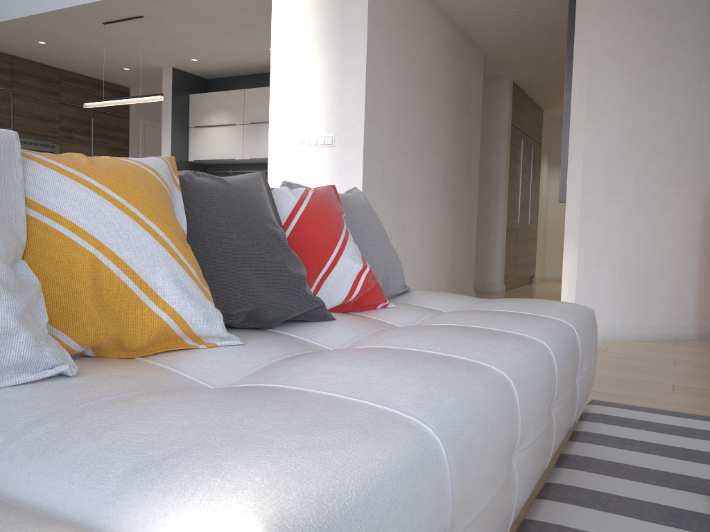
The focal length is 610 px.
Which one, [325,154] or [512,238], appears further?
[512,238]

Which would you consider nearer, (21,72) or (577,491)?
(577,491)

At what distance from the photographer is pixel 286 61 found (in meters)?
4.22

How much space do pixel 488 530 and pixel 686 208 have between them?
12.6 ft

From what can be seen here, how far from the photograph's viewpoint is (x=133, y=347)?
1.11 metres

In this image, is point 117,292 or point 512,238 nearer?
point 117,292

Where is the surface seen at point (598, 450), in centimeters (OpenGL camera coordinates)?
(76, -58, -192)

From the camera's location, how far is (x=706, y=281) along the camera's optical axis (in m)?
4.27

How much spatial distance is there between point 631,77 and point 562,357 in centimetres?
301

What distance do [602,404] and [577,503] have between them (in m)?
1.02

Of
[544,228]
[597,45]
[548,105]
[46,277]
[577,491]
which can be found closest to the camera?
[46,277]

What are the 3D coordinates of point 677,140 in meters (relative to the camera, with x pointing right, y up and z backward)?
(2.16, 0.84, -4.12)

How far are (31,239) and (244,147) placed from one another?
614 centimetres

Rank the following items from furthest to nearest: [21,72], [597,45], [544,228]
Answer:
[544,228] > [21,72] > [597,45]

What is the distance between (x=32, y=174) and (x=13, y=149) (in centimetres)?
6

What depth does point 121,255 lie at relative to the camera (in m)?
1.11

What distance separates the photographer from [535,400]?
1.34 metres

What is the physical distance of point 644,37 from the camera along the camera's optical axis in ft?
13.1

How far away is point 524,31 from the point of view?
547 cm

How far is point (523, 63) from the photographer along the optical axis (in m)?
6.48

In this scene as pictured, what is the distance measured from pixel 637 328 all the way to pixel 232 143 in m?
4.80

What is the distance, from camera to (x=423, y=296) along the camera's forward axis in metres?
2.32

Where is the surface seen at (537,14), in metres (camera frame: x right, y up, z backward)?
(1.49, 2.06, -5.04)
